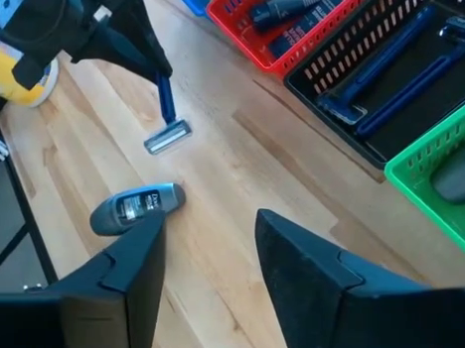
**Question:** Does the green basket at pixel (463, 220) have to shift right or left so it's in the horizontal middle of the photo?
**Answer:** left

**Question:** Which way — right or left — should the gripper move to back off from the blue razor at pixel (335, 103)?
**Answer:** left

**Question:** What horizontal direction, left or right, takes the black basket at pixel (382, 16) to the red basket at pixel (238, 24) in this picture?
**Answer:** left

